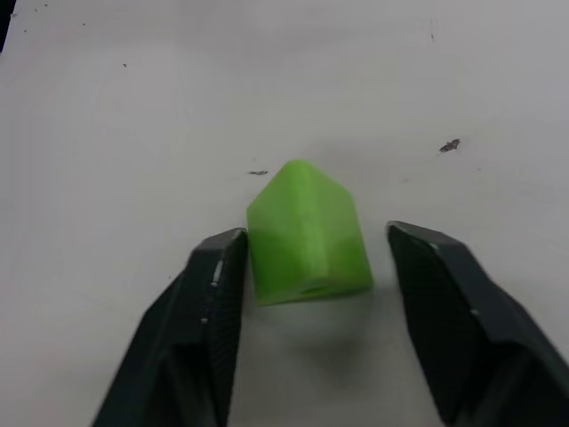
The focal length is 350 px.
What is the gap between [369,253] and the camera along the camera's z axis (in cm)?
9.8

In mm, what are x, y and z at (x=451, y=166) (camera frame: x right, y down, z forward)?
(51, -13, 107)

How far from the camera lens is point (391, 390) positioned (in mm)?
80

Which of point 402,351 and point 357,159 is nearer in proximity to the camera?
point 402,351

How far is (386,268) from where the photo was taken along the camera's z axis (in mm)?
96

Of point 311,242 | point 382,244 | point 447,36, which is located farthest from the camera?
point 447,36

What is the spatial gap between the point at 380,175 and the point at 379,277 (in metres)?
0.031

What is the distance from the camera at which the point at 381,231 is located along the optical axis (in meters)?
0.100

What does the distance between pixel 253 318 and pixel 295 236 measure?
2.8cm

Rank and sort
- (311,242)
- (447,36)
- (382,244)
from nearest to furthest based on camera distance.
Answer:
(311,242)
(382,244)
(447,36)

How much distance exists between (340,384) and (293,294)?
0.025 meters

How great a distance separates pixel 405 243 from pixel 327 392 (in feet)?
0.132

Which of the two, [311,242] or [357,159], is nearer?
[311,242]

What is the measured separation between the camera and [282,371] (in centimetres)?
8.6

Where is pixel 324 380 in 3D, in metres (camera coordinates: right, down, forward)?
(0.010, 0.041, 0.084)

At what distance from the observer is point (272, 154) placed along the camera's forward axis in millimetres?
112

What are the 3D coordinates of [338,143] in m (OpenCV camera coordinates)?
(0.017, -0.021, 0.111)

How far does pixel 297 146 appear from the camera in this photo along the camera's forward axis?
0.369 feet

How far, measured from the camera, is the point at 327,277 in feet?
0.239

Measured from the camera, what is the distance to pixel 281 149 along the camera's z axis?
0.370 feet

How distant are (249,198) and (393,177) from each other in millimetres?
44

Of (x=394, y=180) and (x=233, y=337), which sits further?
(x=394, y=180)
